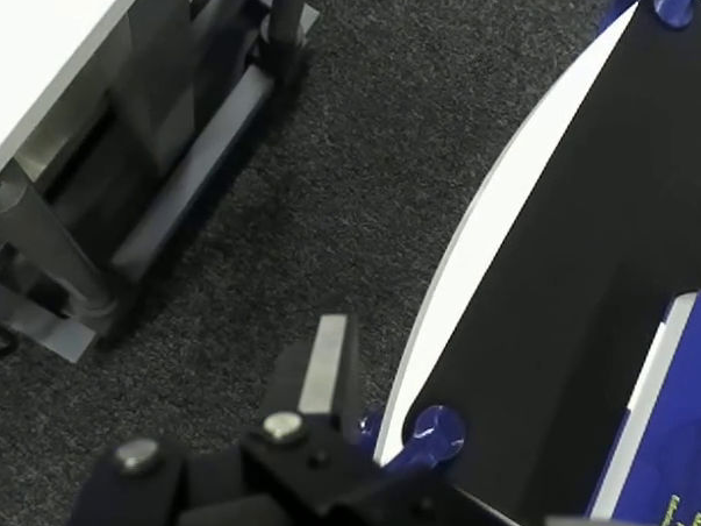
Seen from the camera, the point at (244, 341) lies at a depth of 118.0 cm.
In the real scene, the point at (652, 345) and the point at (202, 137) are separated by 79.3 cm, point to point.
The camera depth at the point at (194, 403) is 115.5 cm.
The distance from the camera to the point at (534, 155) is 49.7 cm.
The point at (534, 155) and the point at (244, 341) are 75.6 cm apart.
Seen from the camera, the point at (469, 137) lies at a depth of 129.4 cm.
Looking through the camera, the point at (624, 119) is about 51.1 cm away.
